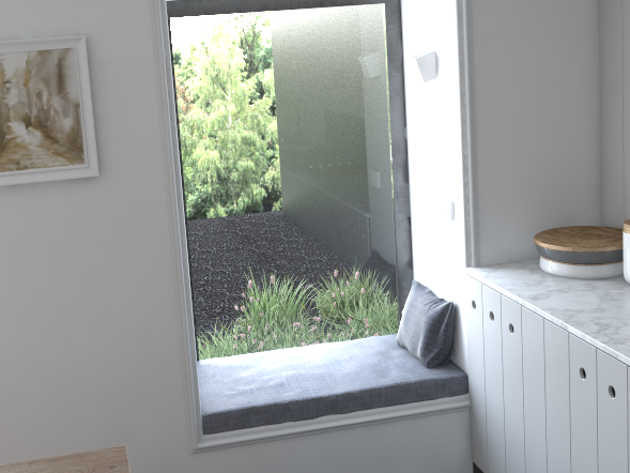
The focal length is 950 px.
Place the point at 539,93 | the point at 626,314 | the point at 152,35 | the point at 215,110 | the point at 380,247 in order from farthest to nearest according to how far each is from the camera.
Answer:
the point at 380,247
the point at 215,110
the point at 539,93
the point at 152,35
the point at 626,314

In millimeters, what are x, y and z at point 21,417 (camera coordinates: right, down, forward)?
(-1017, 629, 3274)

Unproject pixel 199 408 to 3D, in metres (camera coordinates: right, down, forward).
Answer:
(-0.42, 0.62, 3.44)

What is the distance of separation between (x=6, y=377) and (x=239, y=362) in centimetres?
102

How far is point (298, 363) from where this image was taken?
12.7 ft

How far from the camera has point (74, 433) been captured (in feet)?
10.9

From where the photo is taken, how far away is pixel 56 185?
3.15 m

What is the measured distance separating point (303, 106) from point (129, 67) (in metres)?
0.98

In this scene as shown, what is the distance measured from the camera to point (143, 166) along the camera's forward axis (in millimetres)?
3213

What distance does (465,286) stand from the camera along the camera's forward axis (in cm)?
360

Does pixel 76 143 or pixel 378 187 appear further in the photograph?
pixel 378 187

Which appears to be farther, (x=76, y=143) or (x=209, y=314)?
(x=209, y=314)

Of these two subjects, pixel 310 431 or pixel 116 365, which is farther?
pixel 310 431

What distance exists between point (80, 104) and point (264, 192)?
3.47 ft

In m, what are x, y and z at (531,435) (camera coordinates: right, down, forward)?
(0.72, 0.66, 3.21)

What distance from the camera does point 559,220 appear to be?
144 inches

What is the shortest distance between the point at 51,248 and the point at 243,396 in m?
0.93

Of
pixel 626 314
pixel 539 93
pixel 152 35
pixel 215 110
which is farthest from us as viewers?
pixel 215 110

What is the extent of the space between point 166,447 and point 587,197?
6.03 feet

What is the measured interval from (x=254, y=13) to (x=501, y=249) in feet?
4.47

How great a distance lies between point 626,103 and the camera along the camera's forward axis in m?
3.44

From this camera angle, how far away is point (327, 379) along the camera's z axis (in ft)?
12.1

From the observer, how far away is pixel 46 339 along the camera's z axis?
324 centimetres
